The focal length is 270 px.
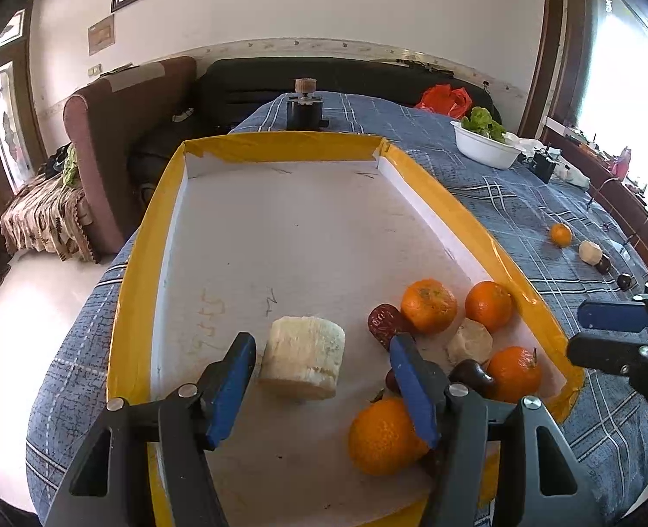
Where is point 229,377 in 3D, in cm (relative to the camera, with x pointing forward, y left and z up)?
(8.3, 3.3, -4.0)

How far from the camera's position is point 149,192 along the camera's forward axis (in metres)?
1.06

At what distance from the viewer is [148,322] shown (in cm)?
12.2

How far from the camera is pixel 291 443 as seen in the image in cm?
10.3

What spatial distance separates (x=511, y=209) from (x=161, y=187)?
1.297 feet

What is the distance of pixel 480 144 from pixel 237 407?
47.3 centimetres

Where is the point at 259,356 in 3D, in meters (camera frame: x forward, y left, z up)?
(0.134, 0.035, -0.050)

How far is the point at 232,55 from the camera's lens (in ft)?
4.16

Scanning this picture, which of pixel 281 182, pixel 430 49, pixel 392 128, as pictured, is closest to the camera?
pixel 281 182

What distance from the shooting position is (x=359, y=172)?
29.9 cm

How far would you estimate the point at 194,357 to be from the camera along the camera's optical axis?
12.7 cm

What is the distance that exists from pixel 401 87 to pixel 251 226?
153.2 cm

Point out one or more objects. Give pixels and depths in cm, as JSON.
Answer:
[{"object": "pale cylinder chunk", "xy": [303, 357], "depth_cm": 10.5}, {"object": "cork lid", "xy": [306, 85], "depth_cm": 36.3}, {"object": "yellow-rimmed white tray", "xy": [160, 236], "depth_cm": 16.2}, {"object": "armchair", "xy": [108, 149], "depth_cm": 80.6}]

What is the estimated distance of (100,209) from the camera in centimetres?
93.2

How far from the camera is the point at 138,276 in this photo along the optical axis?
0.12 metres

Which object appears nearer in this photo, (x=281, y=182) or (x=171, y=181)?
(x=171, y=181)

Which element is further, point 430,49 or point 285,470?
point 430,49

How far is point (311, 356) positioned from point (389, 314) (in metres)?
0.06
